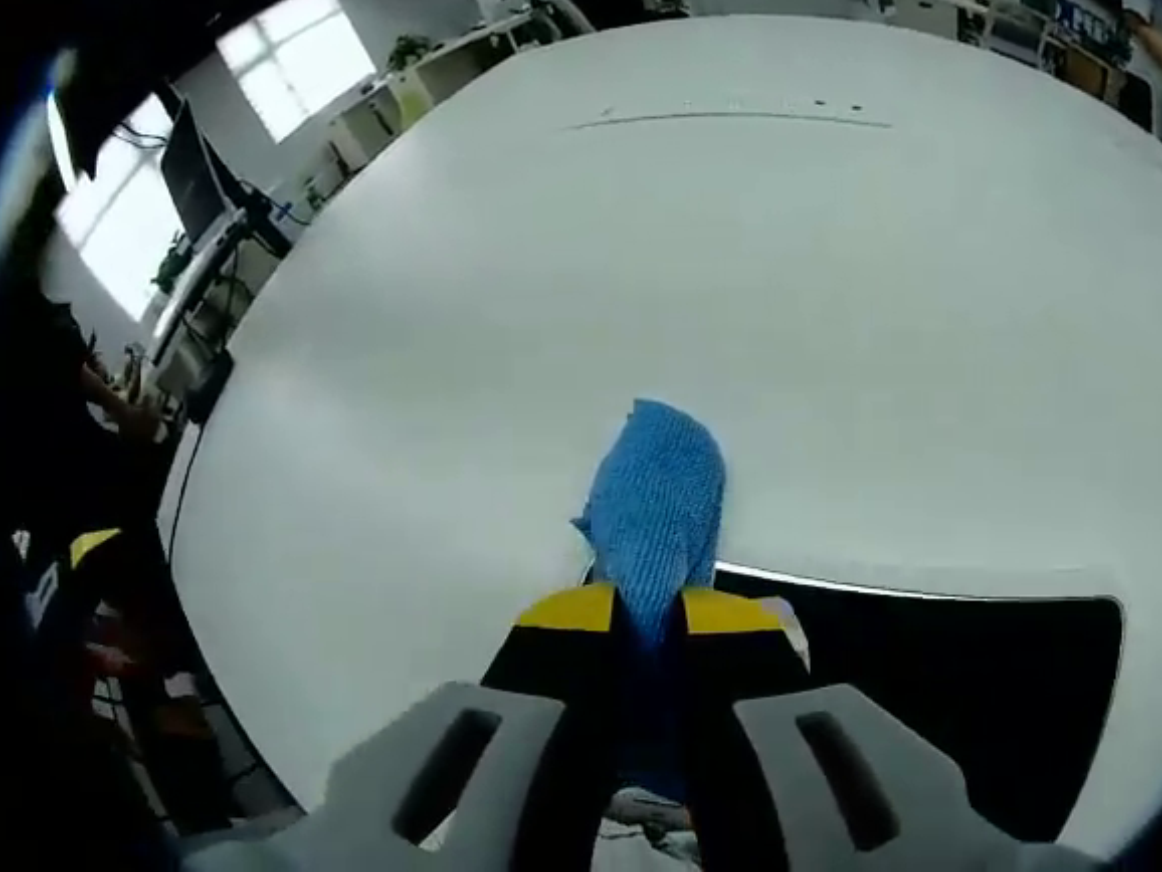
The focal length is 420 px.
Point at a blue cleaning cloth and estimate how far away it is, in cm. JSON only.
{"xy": [652, 511], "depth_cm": 10.2}
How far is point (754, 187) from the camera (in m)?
0.228
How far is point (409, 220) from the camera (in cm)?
33.7
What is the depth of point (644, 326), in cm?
19.2
